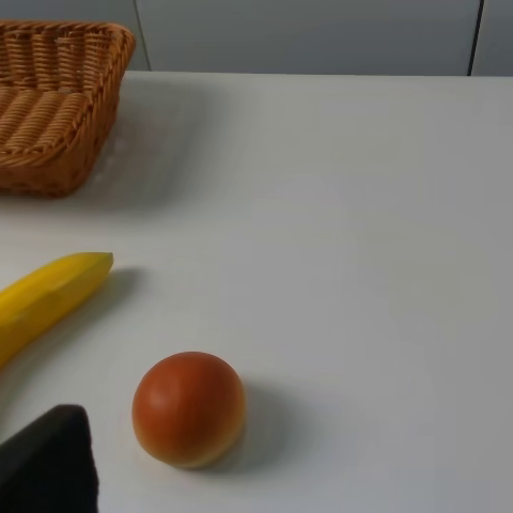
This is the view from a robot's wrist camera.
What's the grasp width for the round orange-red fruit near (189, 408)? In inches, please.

2.4in

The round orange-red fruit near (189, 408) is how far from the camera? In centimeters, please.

34.8cm

